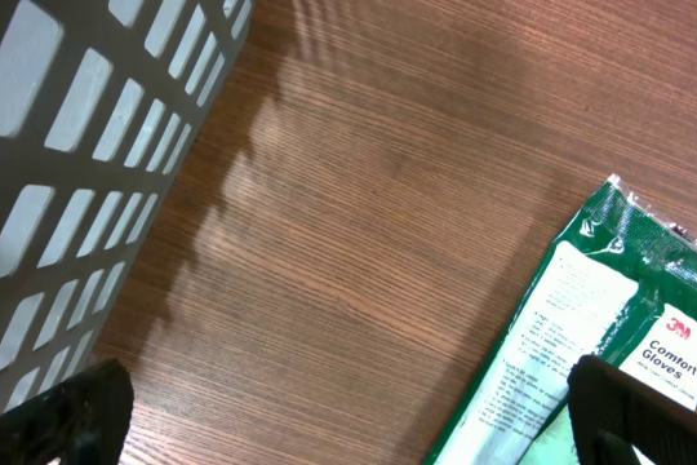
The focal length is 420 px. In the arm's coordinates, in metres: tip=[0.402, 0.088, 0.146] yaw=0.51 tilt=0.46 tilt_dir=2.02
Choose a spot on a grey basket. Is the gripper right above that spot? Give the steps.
Grey basket: at (79, 82)
Going straight down, the gripper lands at: (342, 290)
Gap right in the picture ≈ -0.067 m
Gap up in the picture ≈ 0.072 m
Picture right, in the arm's axes = (cos(yaw), sin(yaw)) = (cos(0.51), sin(0.51)) = (0.873, 0.488)
Picture up, in the arm's axes = (-sin(yaw), cos(yaw)) = (-0.488, 0.873)
Move = gap right × picture right + gap up × picture up = -0.067 × (0.873, 0.488) + 0.072 × (-0.488, 0.873) = (-0.094, 0.030) m
Target = tip + move = (0.402, 0.088) + (-0.094, 0.030) = (0.308, 0.118) m
Length of the move = √((-0.094)² + 0.030²) = 0.099 m
Lined up (within 0.02 m)? 0.099 ≥ 0.02, so no
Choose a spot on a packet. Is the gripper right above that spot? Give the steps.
Packet: at (635, 301)
Going straight down, the gripper lands at: (342, 290)
Gap right in the picture ≈ 0.172 m
Gap up in the picture ≈ -0.004 m
Picture right, in the arm's axes = (cos(yaw), sin(yaw)) = (cos(0.51), sin(0.51)) = (0.873, 0.488)
Picture up, in the arm's axes = (-sin(yaw), cos(yaw)) = (-0.488, 0.873)
Move = gap right × picture right + gap up × picture up = 0.172 × (0.873, 0.488) + (-0.004) × (-0.488, 0.873) = (0.152, 0.080) m
Target = tip + move = (0.402, 0.088) + (0.152, 0.080) = (0.554, 0.168) m
Length of the move = √(0.152² + 0.080²) = 0.172 m
Lined up (within 0.02 m)? 0.172 ≥ 0.02, so no
